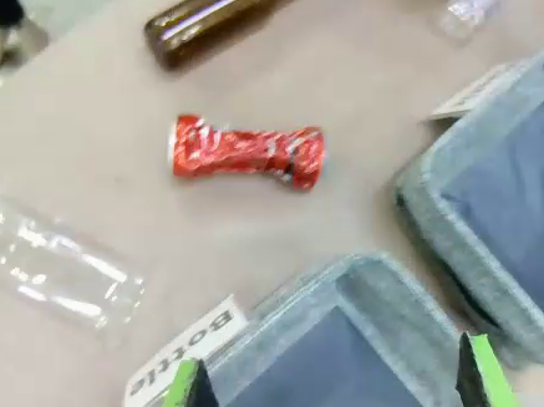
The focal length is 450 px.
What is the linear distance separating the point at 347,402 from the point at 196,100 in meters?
0.298

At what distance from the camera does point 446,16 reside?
45.8 cm

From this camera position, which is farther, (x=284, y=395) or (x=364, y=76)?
(x=364, y=76)

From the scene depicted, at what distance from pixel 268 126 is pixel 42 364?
28.9 cm

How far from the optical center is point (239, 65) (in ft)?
1.367

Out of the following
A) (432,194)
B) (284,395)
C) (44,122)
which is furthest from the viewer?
(44,122)

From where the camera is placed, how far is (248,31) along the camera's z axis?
426mm

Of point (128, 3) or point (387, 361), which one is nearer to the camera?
point (387, 361)

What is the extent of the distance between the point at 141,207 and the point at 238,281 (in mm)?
105

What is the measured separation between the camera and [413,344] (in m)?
0.349

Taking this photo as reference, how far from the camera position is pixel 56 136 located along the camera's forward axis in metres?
0.383

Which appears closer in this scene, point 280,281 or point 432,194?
point 432,194

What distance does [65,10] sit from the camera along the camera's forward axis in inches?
51.01

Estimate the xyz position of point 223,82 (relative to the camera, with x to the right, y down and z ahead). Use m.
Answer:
(-0.046, -0.113, 0.411)

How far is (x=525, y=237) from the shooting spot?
39.4 centimetres

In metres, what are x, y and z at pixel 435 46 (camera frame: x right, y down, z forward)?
(0.172, -0.172, 0.446)

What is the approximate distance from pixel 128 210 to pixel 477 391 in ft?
1.063

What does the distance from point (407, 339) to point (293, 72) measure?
0.867ft

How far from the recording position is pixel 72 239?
0.363m

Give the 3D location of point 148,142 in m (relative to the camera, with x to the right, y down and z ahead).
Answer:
(-0.110, -0.055, 0.390)

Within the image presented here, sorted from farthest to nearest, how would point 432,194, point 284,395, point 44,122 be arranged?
point 44,122, point 284,395, point 432,194

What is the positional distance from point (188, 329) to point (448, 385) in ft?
0.745

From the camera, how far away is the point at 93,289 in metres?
0.355
